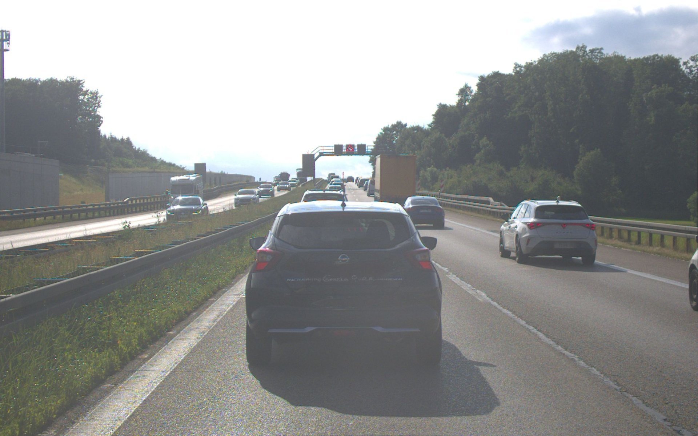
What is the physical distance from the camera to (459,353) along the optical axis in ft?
39.6

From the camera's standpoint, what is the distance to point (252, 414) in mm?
8626

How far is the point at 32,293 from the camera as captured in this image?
1103 cm

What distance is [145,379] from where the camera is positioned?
33.8 ft

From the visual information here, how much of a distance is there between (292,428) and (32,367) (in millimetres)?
1861

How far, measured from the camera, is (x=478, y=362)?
37.4ft

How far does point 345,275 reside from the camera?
1048 centimetres

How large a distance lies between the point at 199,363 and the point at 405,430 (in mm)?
3640

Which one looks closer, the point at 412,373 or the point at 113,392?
the point at 113,392

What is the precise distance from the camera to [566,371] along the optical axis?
10807 millimetres

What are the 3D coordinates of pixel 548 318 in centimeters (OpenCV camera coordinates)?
(251, 130, 1554)

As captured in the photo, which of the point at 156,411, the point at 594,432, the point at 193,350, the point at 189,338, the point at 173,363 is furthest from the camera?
the point at 189,338

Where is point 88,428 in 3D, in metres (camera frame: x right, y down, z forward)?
(-1.69, 1.40, 8.14)

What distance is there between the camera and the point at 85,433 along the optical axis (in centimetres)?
795

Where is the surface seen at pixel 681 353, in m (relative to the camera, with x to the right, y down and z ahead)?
(3.31, 1.37, 12.32)

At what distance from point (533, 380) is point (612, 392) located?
842 mm

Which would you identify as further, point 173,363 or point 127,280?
point 127,280

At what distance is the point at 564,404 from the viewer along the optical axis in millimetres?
9182

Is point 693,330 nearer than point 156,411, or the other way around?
point 156,411

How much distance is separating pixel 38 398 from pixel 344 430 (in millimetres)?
1980

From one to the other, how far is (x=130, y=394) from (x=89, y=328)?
0.66 meters

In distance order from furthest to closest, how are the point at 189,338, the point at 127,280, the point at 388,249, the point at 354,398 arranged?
the point at 127,280
the point at 189,338
the point at 388,249
the point at 354,398

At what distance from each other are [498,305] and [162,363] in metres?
7.05
